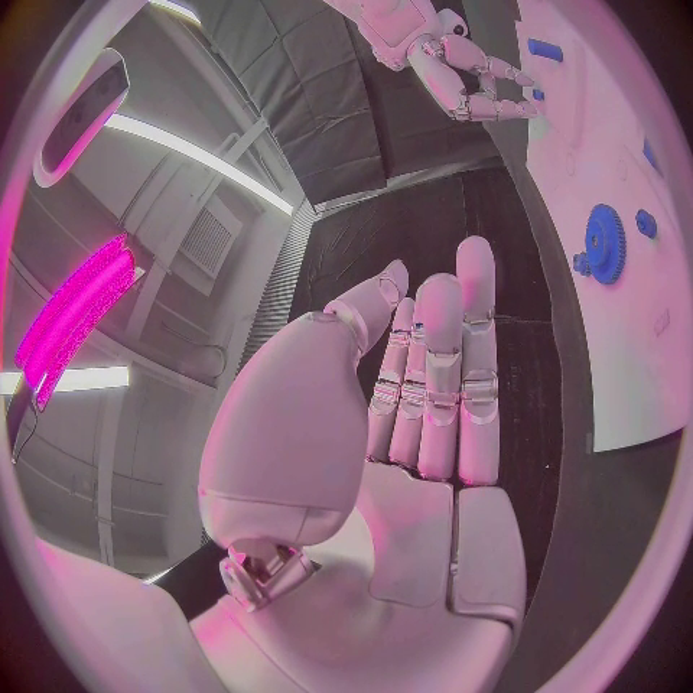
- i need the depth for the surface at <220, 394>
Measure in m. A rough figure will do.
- 1.2 m
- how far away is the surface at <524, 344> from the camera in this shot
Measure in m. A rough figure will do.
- 0.6 m
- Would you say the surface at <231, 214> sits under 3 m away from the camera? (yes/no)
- Yes
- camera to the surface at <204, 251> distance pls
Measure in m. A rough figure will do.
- 1.4 m
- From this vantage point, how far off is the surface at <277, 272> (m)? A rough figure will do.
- 1.4 m
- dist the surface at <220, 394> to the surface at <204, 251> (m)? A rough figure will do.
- 1.0 m
